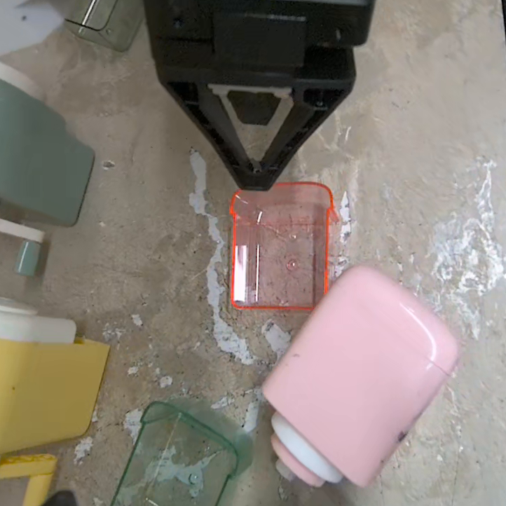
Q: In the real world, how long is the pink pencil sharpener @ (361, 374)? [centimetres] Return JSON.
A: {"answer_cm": 8.0}
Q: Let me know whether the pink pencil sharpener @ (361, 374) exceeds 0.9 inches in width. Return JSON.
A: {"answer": true}
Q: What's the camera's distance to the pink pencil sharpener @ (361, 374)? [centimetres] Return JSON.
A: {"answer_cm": 17.2}
